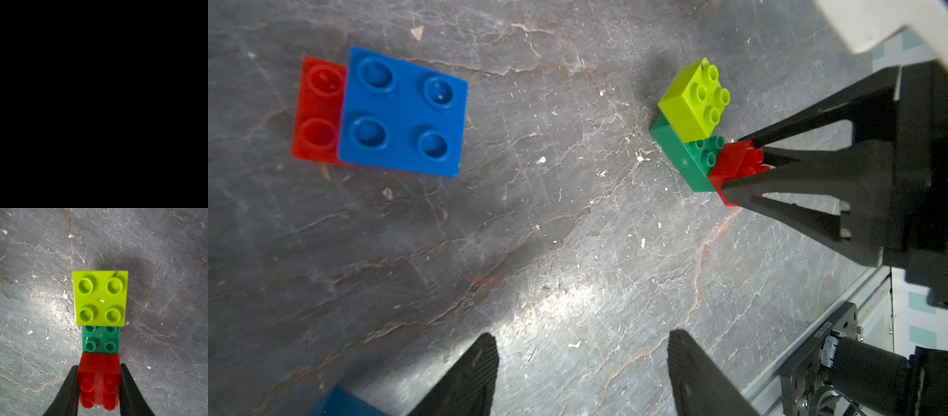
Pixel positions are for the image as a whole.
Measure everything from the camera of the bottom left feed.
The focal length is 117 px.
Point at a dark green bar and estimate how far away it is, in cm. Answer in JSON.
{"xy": [100, 339], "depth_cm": 9.2}
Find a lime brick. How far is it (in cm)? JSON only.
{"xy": [99, 298], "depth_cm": 7.6}
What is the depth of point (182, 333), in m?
0.112
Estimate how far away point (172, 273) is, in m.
0.099
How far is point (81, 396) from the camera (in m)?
0.084
